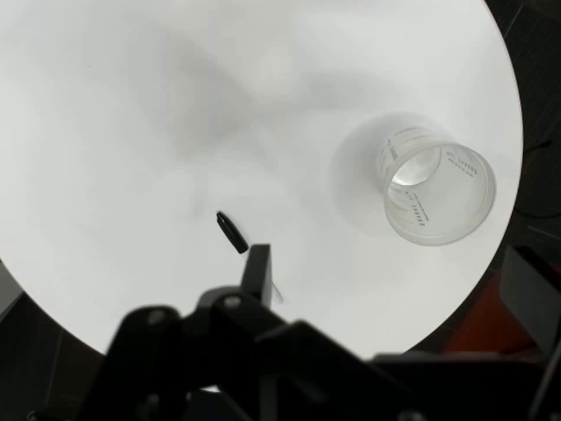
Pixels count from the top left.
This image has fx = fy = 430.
(1) How far does the camera sit from point (94, 17)? No need to be exact.
Solution: about 0.41m
(2) How far does the camera sit from point (514, 293)? No need to be exact.
Solution: about 0.15m
(3) How far does the camera sit from point (435, 128)? No need to be exact.
Solution: about 0.44m
(4) How far does the camera sit from point (93, 251)? No need to be exact.
Solution: about 0.52m
